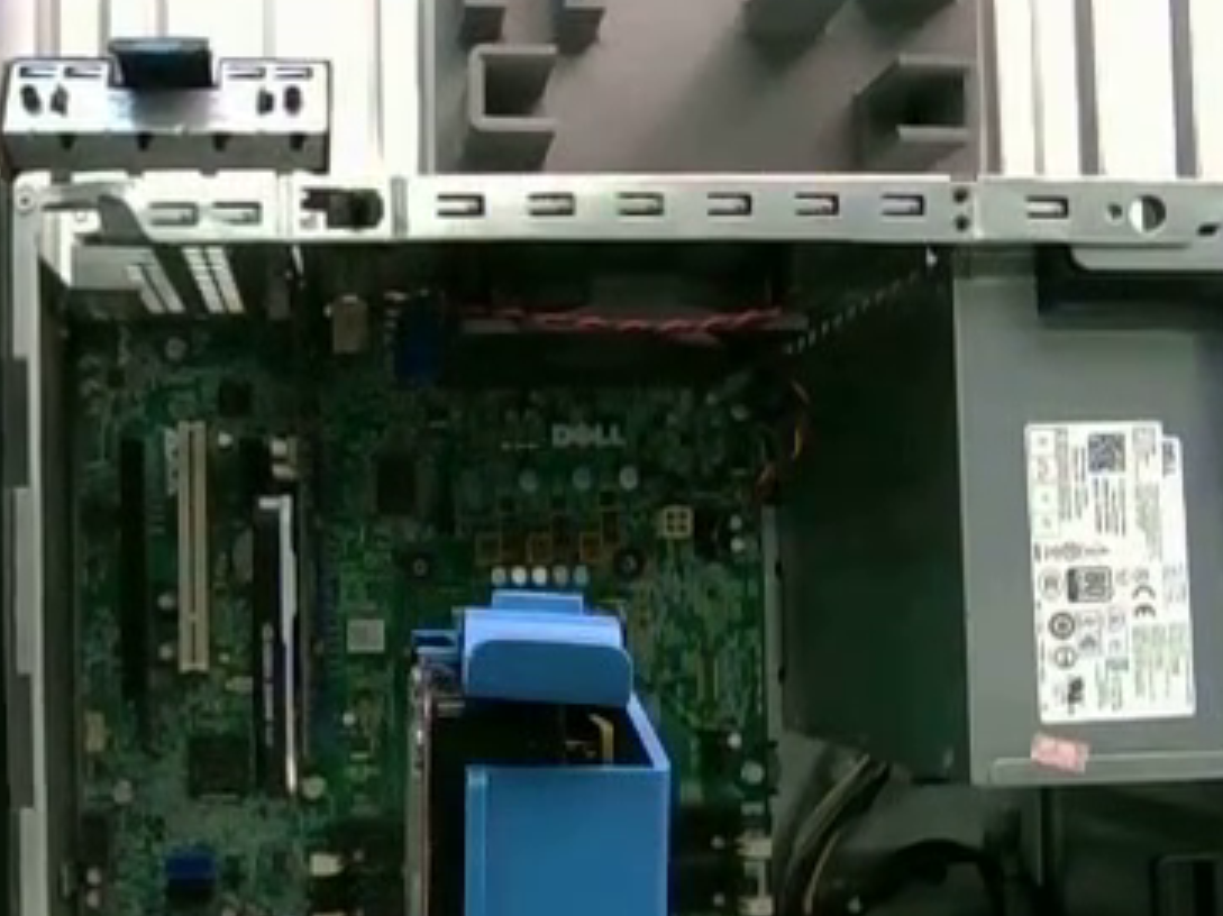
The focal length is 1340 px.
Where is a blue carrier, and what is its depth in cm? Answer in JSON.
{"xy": [567, 863], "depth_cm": 12.7}
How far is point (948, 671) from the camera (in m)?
0.35
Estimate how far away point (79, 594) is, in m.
0.46
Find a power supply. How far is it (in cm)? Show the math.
Pixel: (1042, 577)
Endpoints: (1020, 253), (1027, 782)
Apparent size = √((1027 − 1020)² + (782 − 253)²) = 529 px
True size ≈ 13.7 cm
Distance = focal length × true size ÷ apparent size = 1340 × 13.7 ÷ 529 = 34.7 cm
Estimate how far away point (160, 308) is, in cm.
44.6
